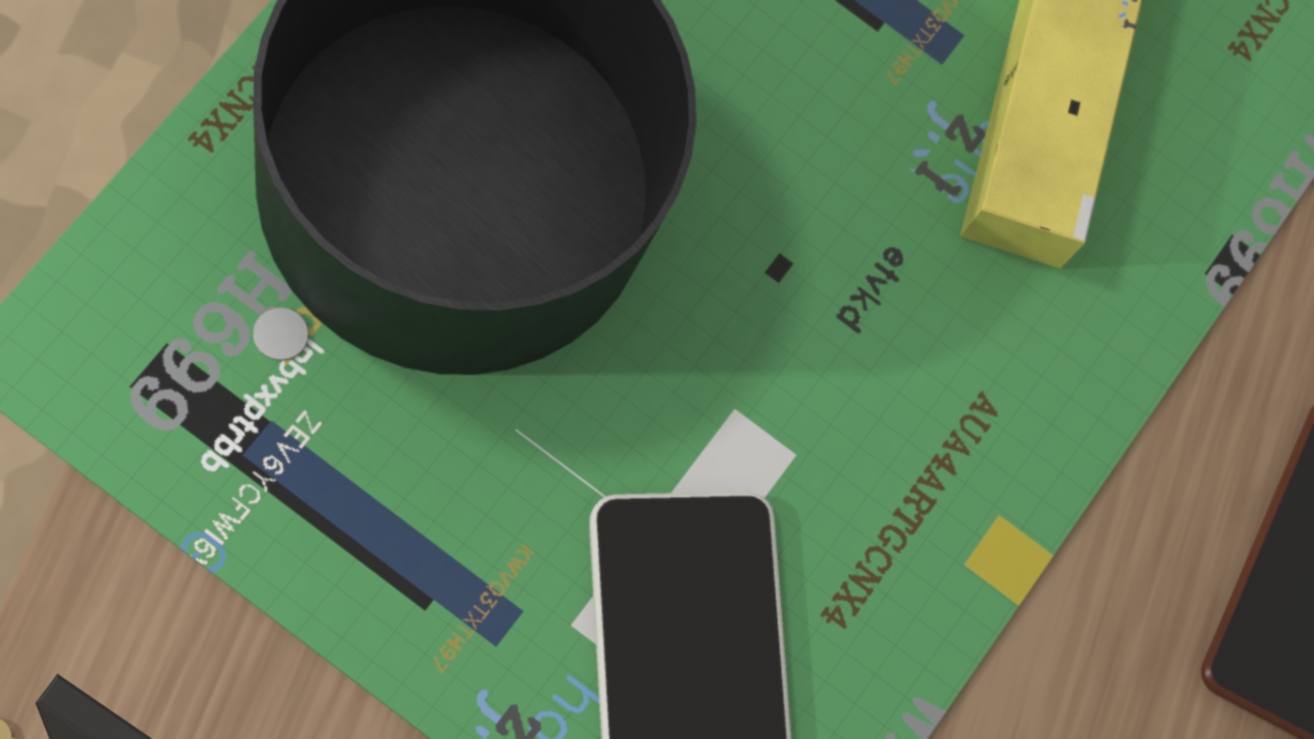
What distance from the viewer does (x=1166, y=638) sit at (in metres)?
1.088

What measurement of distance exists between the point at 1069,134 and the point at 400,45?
0.932ft

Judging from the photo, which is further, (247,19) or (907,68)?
(247,19)

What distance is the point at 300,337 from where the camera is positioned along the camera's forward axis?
3.479 ft

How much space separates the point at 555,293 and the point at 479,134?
13.6cm

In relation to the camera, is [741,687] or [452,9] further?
[452,9]

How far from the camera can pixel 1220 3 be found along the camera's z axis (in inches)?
46.26

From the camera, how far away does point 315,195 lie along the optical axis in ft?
3.531

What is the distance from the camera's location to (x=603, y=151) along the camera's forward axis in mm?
1102

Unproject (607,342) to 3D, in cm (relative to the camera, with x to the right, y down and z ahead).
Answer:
(-2.0, -1.1, 108.3)

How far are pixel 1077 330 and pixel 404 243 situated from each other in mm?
288

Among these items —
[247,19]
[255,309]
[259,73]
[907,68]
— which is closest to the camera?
[259,73]

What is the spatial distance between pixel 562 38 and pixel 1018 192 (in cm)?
20.3

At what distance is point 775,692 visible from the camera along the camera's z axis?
3.425 feet

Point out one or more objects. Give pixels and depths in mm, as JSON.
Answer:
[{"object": "coin", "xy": [281, 334], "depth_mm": 1059}]

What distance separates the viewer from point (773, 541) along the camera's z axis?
1.062 metres

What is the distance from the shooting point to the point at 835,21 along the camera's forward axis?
114.2cm

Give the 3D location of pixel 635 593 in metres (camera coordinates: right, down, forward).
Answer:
(-0.008, 0.089, 1.046)
